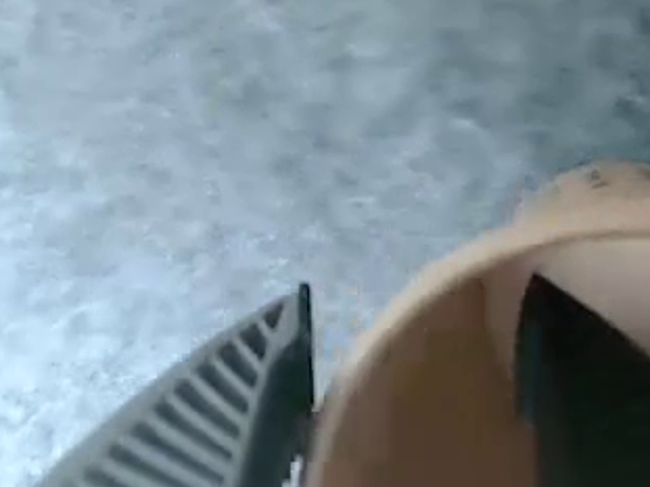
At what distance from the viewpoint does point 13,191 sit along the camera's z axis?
0.25m

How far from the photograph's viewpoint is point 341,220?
21.0cm

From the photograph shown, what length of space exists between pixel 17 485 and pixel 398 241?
0.14 m

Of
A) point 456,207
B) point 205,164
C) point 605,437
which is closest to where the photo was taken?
point 605,437

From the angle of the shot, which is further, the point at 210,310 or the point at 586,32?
the point at 210,310

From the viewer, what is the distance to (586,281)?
16.8cm

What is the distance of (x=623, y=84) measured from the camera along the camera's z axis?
0.17 m

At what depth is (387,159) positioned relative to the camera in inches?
7.91

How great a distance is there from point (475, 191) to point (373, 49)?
0.04m

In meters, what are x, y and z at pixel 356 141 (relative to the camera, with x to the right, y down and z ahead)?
(0.007, -0.022, 0.203)

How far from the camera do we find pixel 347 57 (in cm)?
19.9

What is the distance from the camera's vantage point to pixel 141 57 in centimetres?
22.2

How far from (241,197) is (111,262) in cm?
4.3

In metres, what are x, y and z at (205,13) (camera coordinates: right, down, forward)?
(-0.027, -0.052, 0.212)

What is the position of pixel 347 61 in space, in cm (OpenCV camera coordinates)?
(0.5, -3.9, 20.0)

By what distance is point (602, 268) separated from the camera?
0.548 ft

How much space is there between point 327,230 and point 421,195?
0.03 metres

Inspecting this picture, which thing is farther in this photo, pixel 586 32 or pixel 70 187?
pixel 70 187

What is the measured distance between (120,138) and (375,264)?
71mm

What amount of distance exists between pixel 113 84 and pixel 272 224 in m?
0.05

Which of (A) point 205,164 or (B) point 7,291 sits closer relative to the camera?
(A) point 205,164

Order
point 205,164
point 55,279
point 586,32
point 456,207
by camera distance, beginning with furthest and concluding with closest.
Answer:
point 55,279
point 205,164
point 456,207
point 586,32

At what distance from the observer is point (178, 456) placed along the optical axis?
100 mm
